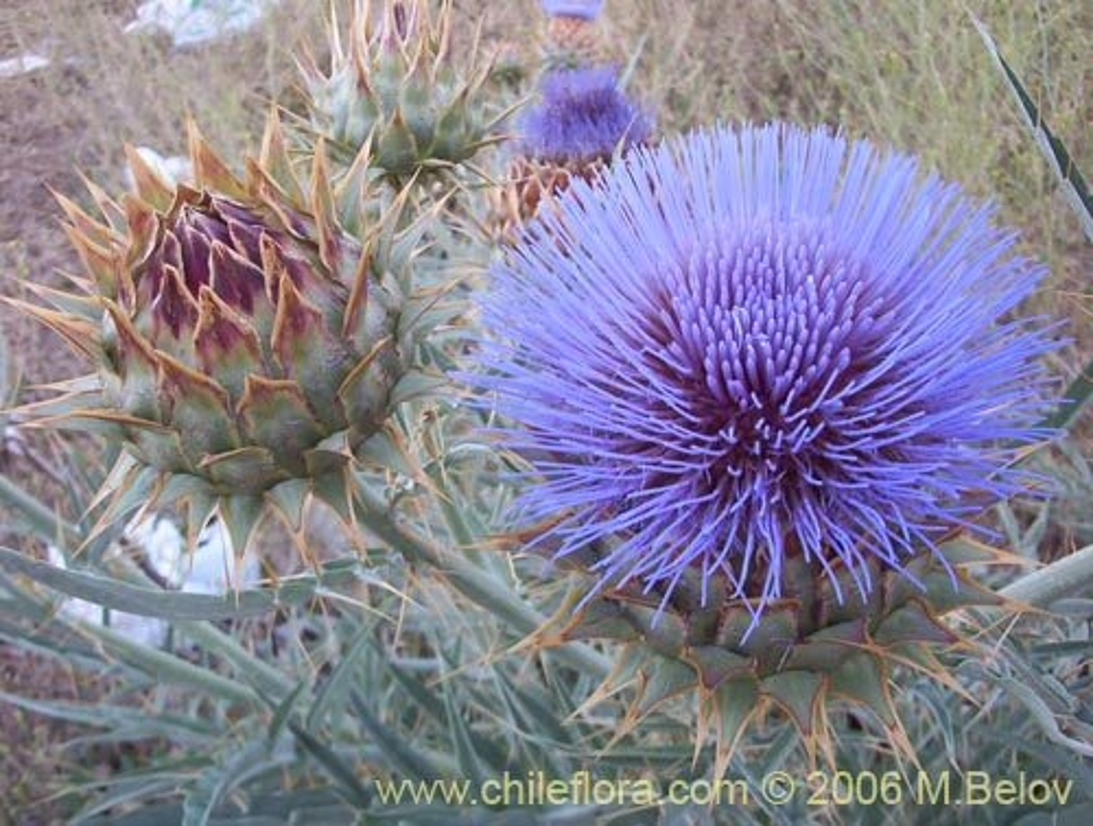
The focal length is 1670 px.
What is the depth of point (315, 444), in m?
0.246
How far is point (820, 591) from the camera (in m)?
0.234
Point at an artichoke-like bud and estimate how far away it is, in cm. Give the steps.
Position in the image: (243, 333)
Opposite edges: (116, 516), (361, 158)
Apparent span = √((361 - 116)² + (516 - 158)²) = 434 px
Actual span ≈ 6.4 cm
Depth = focal length × actual span / apparent span = 1670 × 6.4 / 434 = 24.6 cm
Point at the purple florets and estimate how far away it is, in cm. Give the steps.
Position in the image: (761, 361)
Opposite edges: (477, 379), (1050, 339)
Apparent span = √((1050 - 477)² + (379 - 339)²) = 574 px
Actual span ≈ 8.3 cm
Depth = focal length × actual span / apparent span = 1670 × 8.3 / 574 = 24.1 cm
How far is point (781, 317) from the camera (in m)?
0.240
